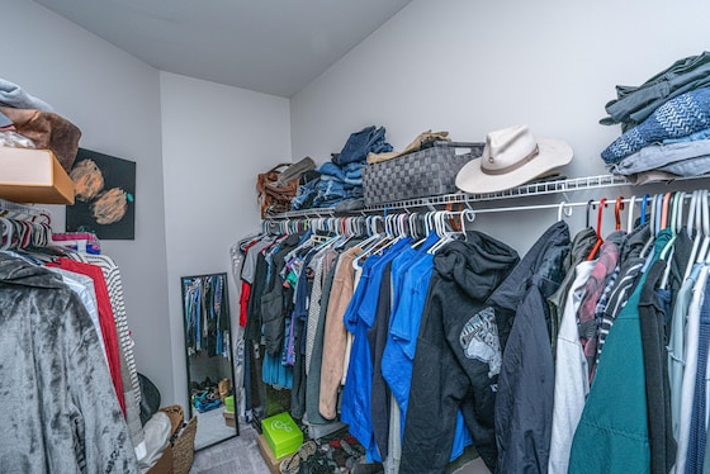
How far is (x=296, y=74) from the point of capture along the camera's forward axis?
7.73 ft

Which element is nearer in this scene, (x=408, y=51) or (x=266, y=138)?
(x=408, y=51)

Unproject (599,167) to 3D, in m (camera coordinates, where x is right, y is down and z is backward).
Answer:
(0.79, -0.23, -1.09)

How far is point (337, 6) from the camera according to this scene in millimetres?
1653

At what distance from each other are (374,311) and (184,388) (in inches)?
71.2

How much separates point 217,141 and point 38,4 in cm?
112

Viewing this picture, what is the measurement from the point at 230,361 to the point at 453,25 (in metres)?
2.48

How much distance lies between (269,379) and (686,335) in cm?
168

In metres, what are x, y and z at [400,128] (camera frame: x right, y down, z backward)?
(0.24, -0.59, -1.77)

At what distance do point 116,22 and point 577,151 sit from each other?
7.36ft

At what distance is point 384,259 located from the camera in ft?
4.15

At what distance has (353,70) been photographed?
6.83 feet

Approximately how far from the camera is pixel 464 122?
1.47 metres

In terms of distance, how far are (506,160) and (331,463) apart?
186cm

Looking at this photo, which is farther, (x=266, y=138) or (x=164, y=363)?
(x=266, y=138)

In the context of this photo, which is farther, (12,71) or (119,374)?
(12,71)

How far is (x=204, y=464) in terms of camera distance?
6.68 ft

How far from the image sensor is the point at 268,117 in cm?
268

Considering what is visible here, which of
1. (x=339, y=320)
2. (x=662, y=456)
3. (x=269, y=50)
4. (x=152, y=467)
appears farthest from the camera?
(x=269, y=50)

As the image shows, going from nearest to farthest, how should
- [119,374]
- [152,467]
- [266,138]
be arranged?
1. [119,374]
2. [152,467]
3. [266,138]

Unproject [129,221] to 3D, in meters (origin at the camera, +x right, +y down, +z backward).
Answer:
(-1.37, -0.10, -1.92)

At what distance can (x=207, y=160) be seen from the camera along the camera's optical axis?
2.37 m

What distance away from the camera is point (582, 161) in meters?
1.13
